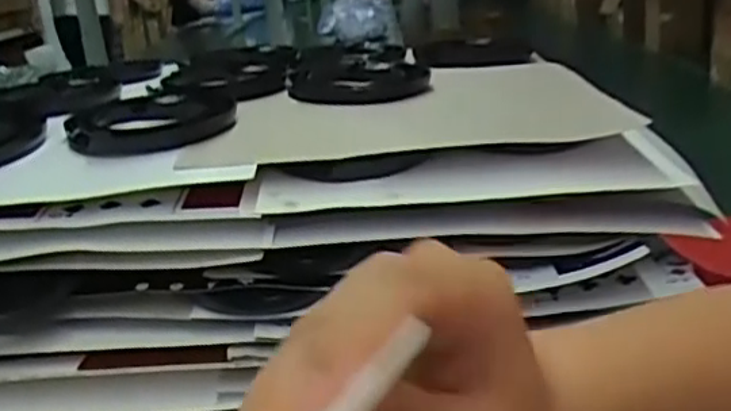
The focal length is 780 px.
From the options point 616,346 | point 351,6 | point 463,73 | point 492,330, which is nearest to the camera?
point 492,330

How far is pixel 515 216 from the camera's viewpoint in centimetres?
52.6

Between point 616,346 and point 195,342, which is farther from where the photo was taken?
point 195,342

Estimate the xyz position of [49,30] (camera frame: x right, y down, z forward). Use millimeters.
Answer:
(-1013, -562, 2504)

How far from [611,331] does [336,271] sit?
21.1cm

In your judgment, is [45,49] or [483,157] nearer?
[483,157]

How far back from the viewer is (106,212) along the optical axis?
0.503 meters

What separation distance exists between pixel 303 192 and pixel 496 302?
30.2cm

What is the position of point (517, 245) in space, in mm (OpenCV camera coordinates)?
(105, 27, 536)

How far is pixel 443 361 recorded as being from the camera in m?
0.226

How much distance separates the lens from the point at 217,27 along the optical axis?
2.173 m

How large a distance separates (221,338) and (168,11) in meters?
2.293

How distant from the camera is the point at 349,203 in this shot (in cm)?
51.2

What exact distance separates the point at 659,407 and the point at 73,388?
350mm

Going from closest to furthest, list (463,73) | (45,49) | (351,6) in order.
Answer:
(463,73) → (351,6) → (45,49)

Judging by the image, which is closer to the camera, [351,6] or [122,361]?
[122,361]

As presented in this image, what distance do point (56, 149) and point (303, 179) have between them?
0.180 meters

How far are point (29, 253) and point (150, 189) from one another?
0.271ft

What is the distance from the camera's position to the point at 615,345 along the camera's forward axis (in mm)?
345

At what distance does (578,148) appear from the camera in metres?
0.567

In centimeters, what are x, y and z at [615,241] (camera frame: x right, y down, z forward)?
(17.3, 2.5, 54.1)

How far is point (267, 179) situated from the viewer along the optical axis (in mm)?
503

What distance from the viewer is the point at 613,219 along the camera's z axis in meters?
0.534
